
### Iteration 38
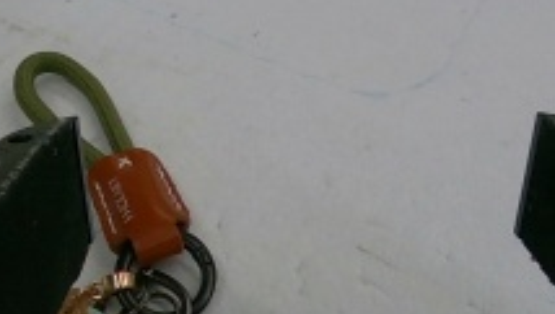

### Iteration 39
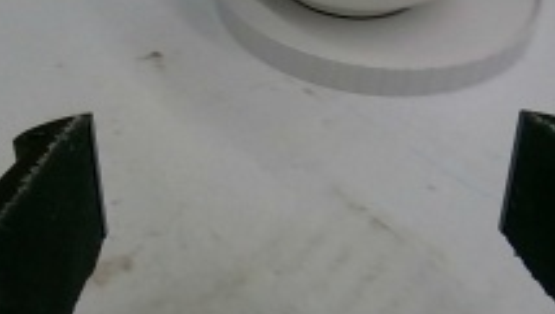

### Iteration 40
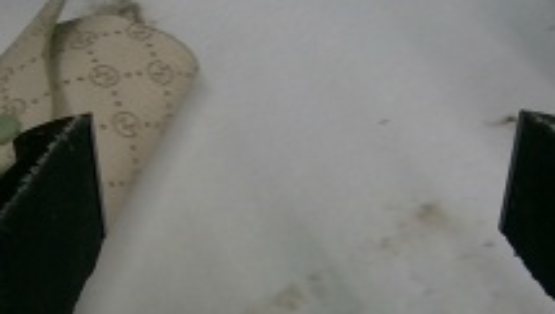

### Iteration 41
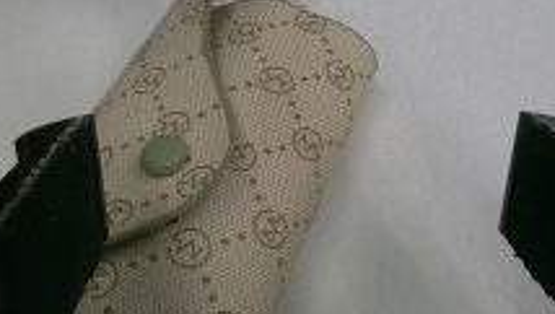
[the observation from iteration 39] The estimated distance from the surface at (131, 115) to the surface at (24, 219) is 16 centimeters.
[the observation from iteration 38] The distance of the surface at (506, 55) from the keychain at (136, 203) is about 17 centimeters.
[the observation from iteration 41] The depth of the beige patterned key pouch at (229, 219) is 12 centimeters.
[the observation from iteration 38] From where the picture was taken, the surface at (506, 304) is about 15 centimeters away.
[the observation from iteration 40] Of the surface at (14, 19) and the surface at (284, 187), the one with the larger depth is the surface at (14, 19).
